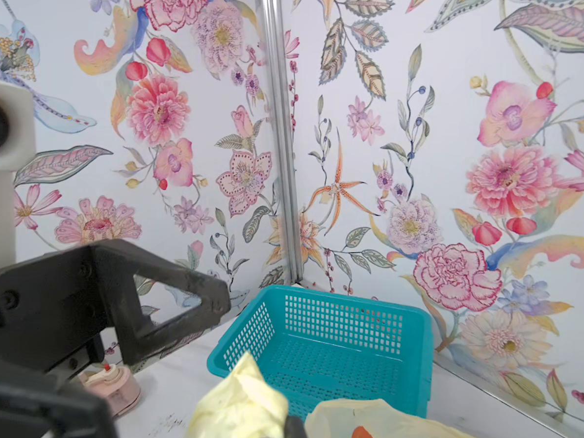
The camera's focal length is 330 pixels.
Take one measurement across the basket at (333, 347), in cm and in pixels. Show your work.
Real span ≈ 36.4 cm
Edges: (220, 340), (431, 374)
Span in the image = sqrt((431 - 220)^2 + (374 - 340)^2) = 214 px
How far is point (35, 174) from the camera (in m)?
0.575
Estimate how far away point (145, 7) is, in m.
0.608
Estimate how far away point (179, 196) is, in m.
0.746
